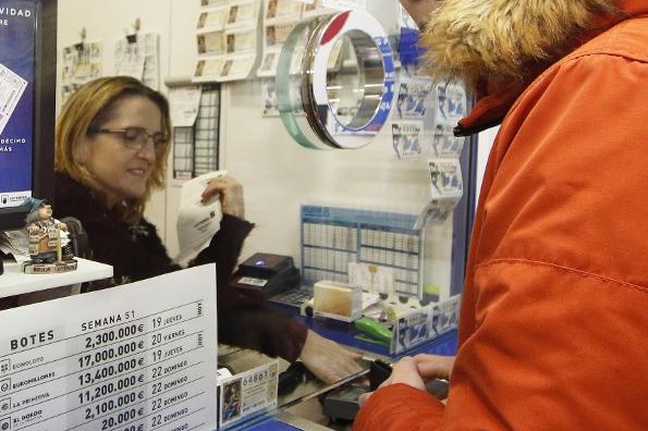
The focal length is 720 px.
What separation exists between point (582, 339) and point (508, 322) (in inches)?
2.3

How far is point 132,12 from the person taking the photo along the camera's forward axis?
43.9 inches

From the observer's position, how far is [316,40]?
1.42m

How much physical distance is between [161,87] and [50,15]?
0.28 metres

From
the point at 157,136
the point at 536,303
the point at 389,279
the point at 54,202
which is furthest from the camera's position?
the point at 389,279

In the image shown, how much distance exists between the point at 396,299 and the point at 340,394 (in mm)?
426

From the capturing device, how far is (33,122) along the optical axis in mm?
941

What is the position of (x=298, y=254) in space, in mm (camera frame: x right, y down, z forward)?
(-58, 83, 1566)

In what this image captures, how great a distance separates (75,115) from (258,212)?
464 mm

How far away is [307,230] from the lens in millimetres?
1574

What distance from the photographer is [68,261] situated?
0.99 meters

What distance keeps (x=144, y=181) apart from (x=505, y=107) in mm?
617

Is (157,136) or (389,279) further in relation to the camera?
(389,279)

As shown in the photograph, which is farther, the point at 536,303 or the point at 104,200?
the point at 104,200

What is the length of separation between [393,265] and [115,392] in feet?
2.83

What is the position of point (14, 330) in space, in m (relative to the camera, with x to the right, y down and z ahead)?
(-0.39, 0.14, 0.88)

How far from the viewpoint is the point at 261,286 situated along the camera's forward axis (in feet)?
4.64

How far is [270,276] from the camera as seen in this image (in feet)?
4.77

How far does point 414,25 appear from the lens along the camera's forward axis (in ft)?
5.68

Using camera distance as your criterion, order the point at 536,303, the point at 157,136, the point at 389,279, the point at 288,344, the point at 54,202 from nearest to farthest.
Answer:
1. the point at 536,303
2. the point at 54,202
3. the point at 157,136
4. the point at 288,344
5. the point at 389,279

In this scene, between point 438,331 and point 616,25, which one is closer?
point 616,25

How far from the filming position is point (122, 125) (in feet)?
3.73

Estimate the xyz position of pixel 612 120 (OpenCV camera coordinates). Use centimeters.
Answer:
(23, -8, 59)
